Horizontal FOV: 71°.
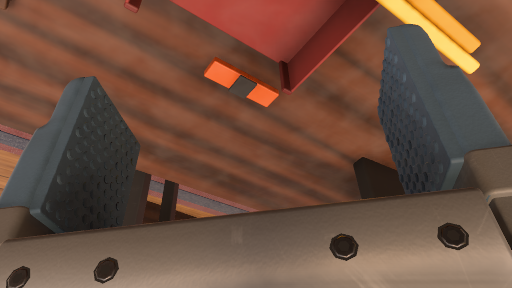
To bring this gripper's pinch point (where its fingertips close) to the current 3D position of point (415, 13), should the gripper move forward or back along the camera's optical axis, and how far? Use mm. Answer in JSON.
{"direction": "forward", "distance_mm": 49}

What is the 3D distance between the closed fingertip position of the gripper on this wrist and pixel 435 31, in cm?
11.9

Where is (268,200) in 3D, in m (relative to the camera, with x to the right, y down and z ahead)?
(0.022, 0.100, 0.640)

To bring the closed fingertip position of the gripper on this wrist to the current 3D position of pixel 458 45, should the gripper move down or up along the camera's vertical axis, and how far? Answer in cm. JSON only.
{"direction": "up", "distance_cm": 3.6}

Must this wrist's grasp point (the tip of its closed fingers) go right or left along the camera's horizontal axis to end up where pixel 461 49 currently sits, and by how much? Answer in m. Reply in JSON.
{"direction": "right", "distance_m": 0.115}

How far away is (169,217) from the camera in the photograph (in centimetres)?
76.2

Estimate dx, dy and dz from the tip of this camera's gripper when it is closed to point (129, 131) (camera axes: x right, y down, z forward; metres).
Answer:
(-0.045, 0.013, 0.009)

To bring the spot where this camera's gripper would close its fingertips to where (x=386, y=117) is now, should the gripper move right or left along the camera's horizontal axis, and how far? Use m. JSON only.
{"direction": "right", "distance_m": 0.048}

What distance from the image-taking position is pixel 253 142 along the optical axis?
0.518m

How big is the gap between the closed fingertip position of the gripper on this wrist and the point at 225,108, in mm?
338

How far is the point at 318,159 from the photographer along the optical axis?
0.553 metres

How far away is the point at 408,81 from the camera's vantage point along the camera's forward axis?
97mm

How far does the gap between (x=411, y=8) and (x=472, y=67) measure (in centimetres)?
5.9

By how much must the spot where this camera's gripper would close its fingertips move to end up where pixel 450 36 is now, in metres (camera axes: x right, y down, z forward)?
(0.106, -0.039, 0.060)

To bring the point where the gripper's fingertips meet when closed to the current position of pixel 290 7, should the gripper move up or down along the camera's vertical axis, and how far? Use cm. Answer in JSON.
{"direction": "up", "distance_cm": 11.7}

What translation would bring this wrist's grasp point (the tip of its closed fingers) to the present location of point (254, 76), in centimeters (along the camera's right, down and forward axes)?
(0.2, -6.2, 29.7)

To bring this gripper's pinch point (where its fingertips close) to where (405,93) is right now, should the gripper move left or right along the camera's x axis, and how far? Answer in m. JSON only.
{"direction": "right", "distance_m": 0.045}

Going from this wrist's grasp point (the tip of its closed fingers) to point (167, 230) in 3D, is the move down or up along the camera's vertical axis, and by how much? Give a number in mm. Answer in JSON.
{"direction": "down", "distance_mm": 34}
